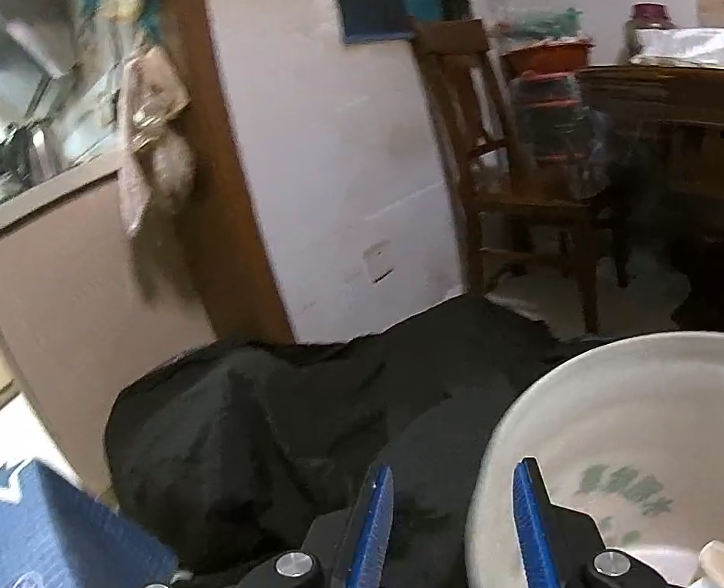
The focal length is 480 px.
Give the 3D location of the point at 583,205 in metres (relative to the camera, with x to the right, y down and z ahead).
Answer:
(0.555, -0.238, 1.113)

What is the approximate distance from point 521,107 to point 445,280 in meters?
0.666

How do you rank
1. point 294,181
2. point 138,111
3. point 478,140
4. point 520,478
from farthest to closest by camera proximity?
point 478,140 → point 294,181 → point 138,111 → point 520,478

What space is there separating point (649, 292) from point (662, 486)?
1222mm

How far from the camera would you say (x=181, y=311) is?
116.1 centimetres

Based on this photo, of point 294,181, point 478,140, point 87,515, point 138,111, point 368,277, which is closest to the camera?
point 87,515

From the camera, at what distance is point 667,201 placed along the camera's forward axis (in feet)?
4.175

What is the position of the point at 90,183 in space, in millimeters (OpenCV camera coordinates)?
(-614, -255, 924)

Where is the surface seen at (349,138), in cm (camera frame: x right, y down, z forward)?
(-4.0, -37.6, 111.4)

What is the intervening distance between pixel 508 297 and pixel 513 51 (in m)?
0.868

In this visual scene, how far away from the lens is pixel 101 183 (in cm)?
94.3

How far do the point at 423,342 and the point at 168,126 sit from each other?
74.2cm

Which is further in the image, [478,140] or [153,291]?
[478,140]

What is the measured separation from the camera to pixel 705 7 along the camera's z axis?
1067 mm

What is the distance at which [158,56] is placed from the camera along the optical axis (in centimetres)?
81.3

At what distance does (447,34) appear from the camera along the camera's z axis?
1.264 m

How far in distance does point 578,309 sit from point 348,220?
749 millimetres

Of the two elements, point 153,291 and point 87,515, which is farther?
point 153,291

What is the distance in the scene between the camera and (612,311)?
126.4 centimetres

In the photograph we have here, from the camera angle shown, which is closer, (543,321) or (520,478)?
(520,478)

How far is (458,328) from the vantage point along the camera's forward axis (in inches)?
43.71

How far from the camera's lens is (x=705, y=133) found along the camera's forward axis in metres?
0.556

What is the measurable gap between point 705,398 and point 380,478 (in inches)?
10.00
